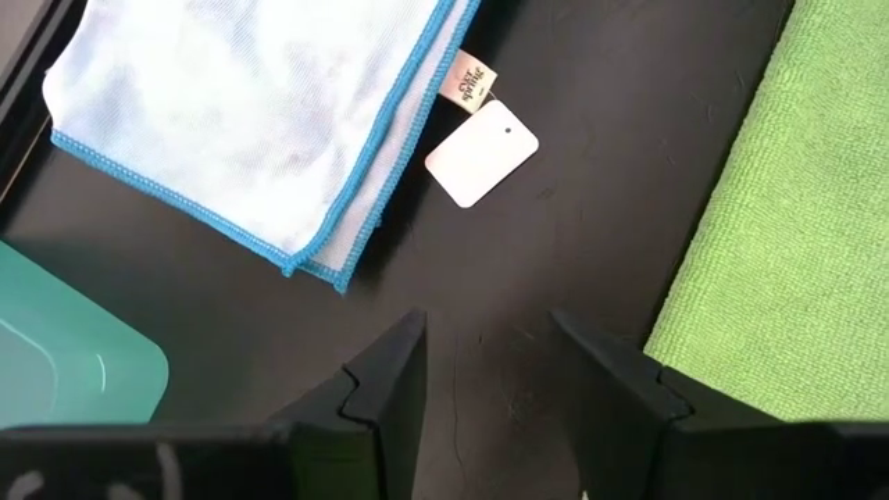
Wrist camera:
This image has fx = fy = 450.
Query: Compute the distance from the fingertips to the small white tag seen at (470, 77).
(a) 0.162 meters (b) 0.046 meters (c) 0.086 meters
Result: a
